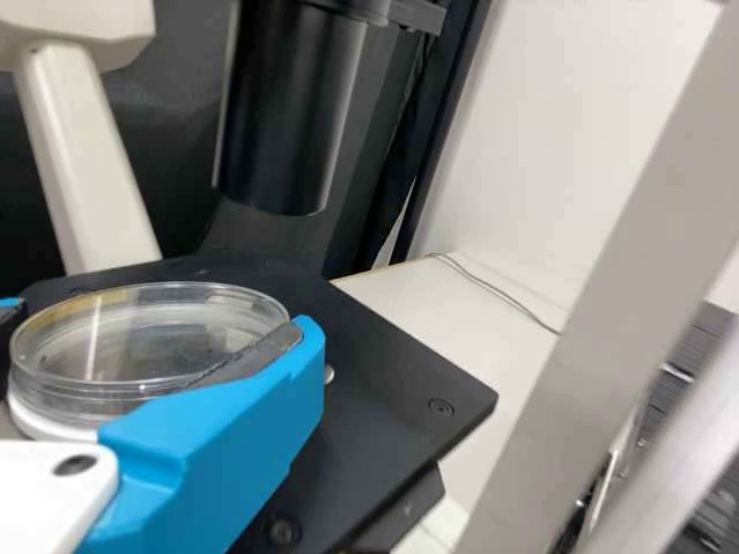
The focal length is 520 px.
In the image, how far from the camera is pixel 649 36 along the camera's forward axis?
2.338ft

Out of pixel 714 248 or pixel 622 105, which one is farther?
pixel 622 105

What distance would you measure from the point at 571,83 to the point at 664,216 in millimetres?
761

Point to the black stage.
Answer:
(393,404)

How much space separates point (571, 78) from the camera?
782mm

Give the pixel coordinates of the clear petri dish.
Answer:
(152, 337)

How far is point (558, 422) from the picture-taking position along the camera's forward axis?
136mm

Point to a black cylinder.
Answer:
[285, 117]

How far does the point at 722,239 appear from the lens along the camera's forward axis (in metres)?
0.109

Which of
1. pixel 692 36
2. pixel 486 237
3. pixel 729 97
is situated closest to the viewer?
pixel 729 97

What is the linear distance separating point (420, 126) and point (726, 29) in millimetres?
852

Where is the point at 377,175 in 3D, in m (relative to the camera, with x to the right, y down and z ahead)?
(0.016, -0.196, 1.004)

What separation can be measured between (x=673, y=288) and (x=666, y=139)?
0.032 metres

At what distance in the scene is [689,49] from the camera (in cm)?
68.8

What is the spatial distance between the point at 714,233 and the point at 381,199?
910 mm

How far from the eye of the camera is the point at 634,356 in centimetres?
12.3

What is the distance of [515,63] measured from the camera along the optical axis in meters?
0.830

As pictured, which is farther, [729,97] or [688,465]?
[688,465]

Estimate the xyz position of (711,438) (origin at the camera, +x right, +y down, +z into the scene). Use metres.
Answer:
(0.107, 0.050, 0.163)

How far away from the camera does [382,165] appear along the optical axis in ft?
3.283
